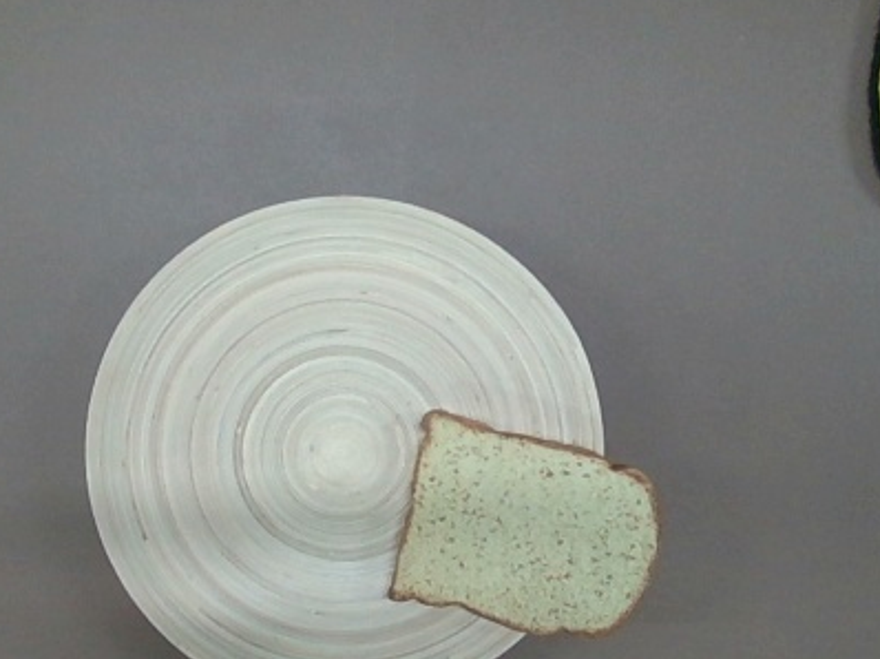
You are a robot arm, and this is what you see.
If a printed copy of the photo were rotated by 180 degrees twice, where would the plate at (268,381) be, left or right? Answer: Left
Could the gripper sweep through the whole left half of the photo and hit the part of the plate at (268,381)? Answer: Yes
